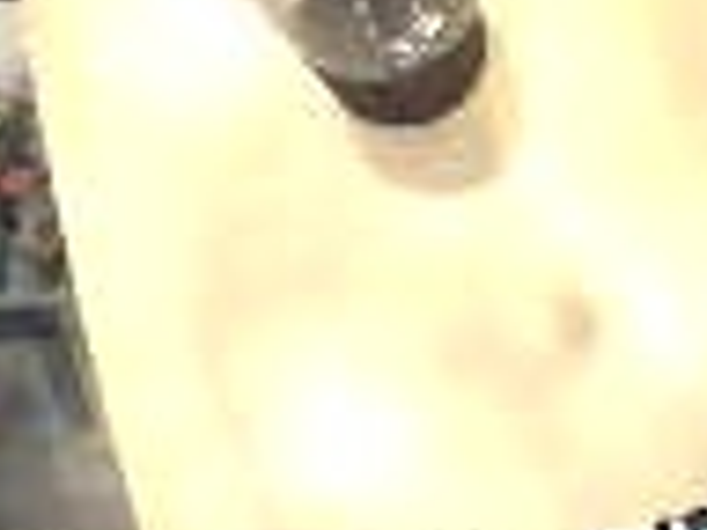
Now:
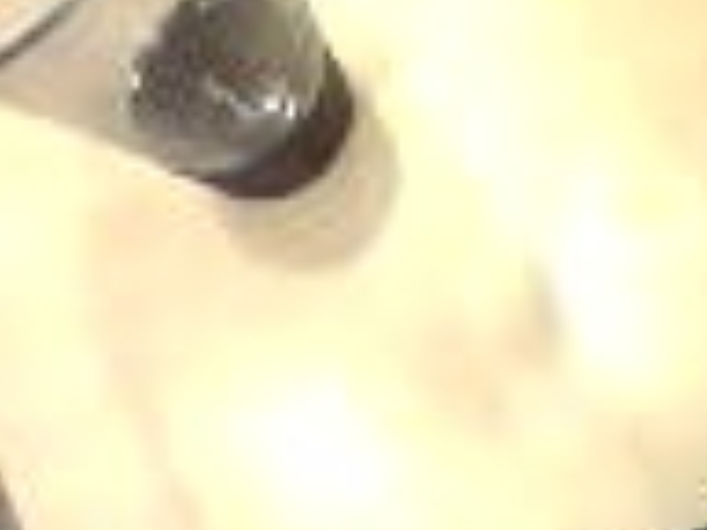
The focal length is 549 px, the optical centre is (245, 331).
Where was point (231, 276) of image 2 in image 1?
[359, 196]
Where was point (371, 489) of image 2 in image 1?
[473, 412]
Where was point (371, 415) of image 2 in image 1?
[481, 339]
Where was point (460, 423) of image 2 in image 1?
[565, 353]
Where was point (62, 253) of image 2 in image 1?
[193, 167]
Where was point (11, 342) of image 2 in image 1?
[129, 249]
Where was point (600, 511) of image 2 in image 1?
[687, 455]
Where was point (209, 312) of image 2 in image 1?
[334, 229]
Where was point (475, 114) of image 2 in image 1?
[598, 69]
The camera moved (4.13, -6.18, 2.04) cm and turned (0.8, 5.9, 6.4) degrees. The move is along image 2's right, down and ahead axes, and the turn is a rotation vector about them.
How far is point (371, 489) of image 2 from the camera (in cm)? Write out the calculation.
Same point in image 1: (473, 412)
Lens distortion: too large to triangulate
Estimated depth ≈ 36.3 cm
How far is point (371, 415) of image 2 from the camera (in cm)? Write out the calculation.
Same point in image 1: (481, 339)
Lens distortion: too large to triangulate
Estimated depth ≈ 35.8 cm
